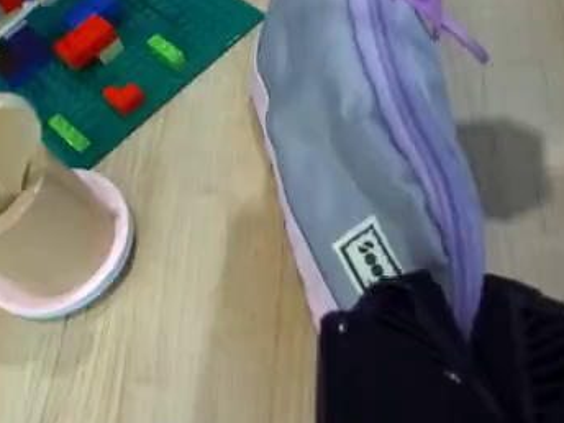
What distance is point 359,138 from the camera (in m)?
0.203

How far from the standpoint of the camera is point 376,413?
0.118 meters

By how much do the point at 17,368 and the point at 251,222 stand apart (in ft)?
0.433

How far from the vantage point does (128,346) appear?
0.924 ft

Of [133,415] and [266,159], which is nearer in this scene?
[133,415]

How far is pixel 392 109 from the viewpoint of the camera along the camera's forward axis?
0.659ft

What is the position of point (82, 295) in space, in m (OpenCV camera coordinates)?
(-0.093, 0.040, 0.281)

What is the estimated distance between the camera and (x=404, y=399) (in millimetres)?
123

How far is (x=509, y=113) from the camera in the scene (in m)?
0.307

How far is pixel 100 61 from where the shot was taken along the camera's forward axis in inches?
14.36

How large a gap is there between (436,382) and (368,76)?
11.4 cm

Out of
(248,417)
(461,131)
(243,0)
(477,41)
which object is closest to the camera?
(248,417)

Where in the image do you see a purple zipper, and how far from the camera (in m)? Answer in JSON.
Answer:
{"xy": [417, 122], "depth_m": 0.198}

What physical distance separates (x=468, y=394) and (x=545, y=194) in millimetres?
185

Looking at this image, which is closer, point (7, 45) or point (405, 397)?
point (405, 397)

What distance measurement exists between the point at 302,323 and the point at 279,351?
0.054 feet

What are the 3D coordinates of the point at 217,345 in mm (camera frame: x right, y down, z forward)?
(-30, 62, 274)

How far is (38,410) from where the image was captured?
274 millimetres
